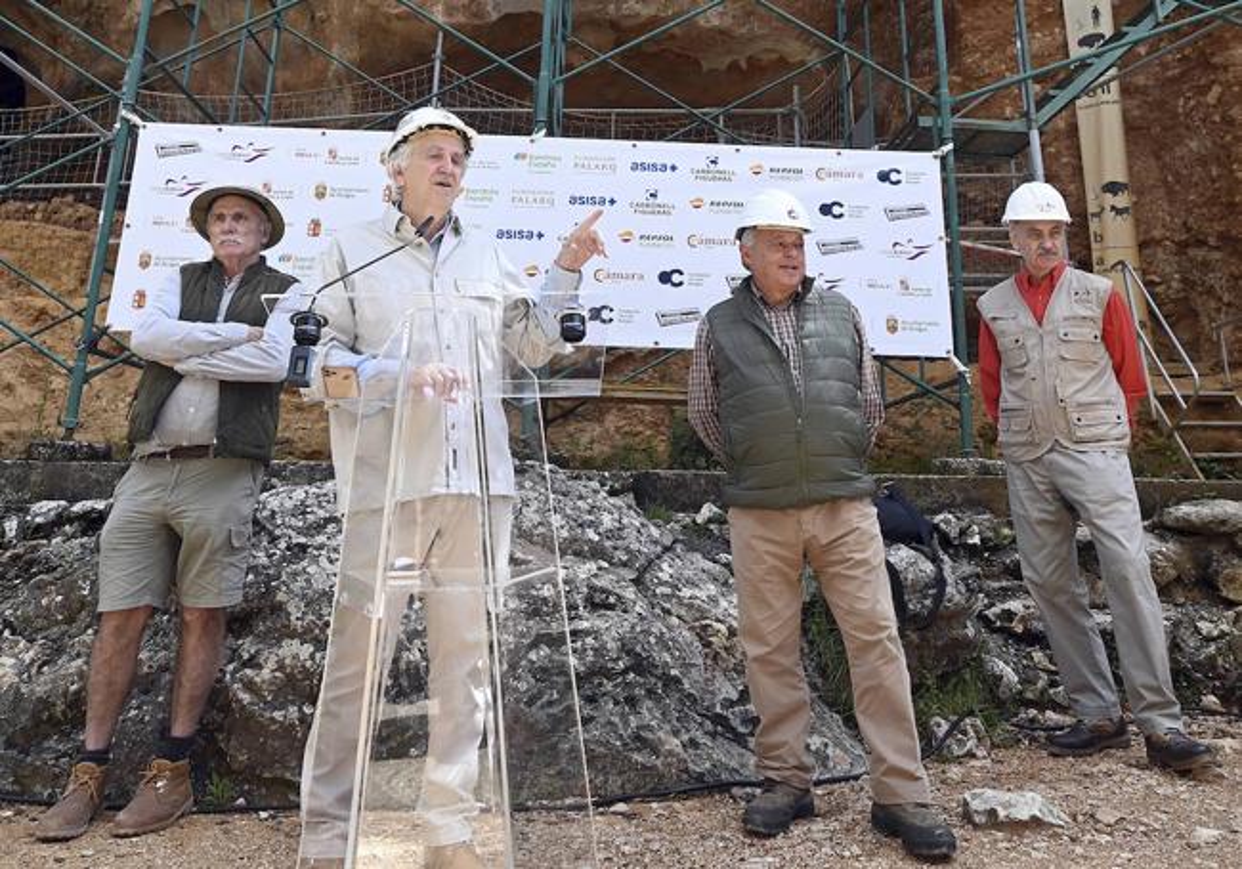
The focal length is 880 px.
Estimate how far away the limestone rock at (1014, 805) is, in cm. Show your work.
Edges: (963, 815), (1066, 816)
True span ≈ 31.2 cm
Apparent span = √((1066 - 963)² + (816 - 815)²) = 103 px
Depth = focal length · true span / apparent span = 880 · 31.2 / 103 = 266.6 cm
